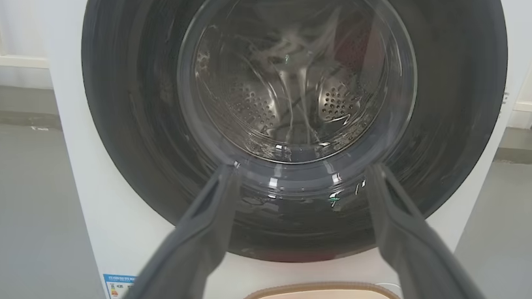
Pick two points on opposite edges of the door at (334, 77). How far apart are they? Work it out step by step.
Actual size: about 48.2 cm
Edges: (83, 77), (504, 77)
Apparent size = 504 - 83 = 421 px
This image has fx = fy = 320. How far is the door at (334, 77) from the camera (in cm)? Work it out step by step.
Distance = focal length * actual size / apparent size = 320 * 48.2 / 421 = 36.6 cm
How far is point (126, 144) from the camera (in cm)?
39.0
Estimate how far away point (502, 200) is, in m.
1.140
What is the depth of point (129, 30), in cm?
33.7
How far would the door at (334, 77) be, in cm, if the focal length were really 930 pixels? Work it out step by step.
Distance = focal length * actual size / apparent size = 930 * 48.2 / 421 = 106.5 cm
